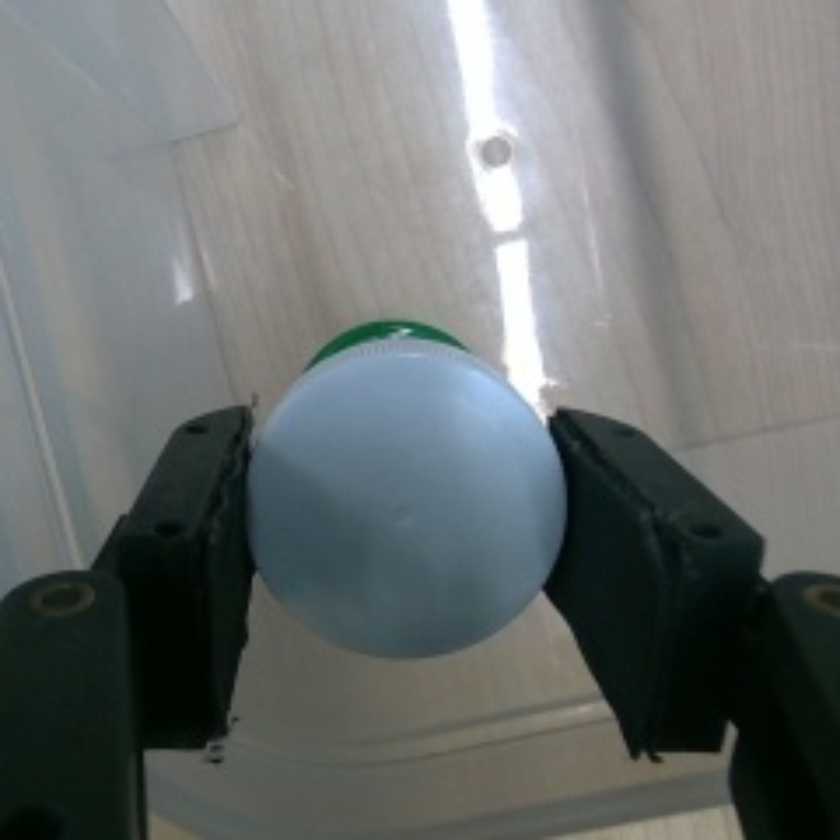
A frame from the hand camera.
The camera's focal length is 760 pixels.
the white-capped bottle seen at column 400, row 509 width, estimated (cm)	3.8
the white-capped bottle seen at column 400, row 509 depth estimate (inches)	3.5
